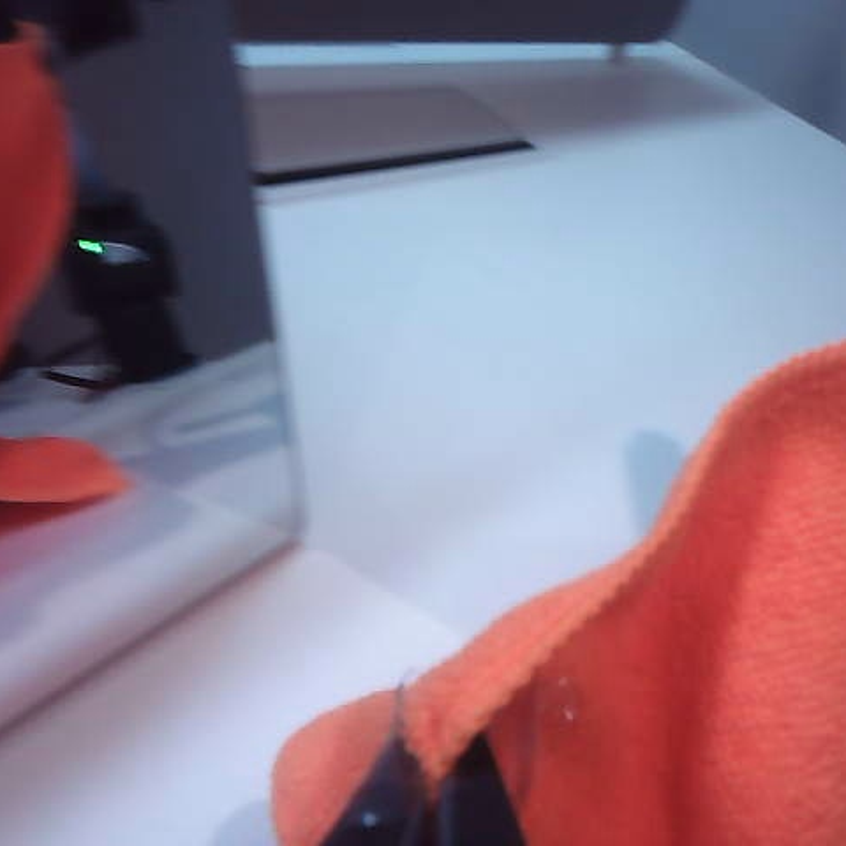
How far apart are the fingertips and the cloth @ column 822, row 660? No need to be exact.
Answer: 3 inches.
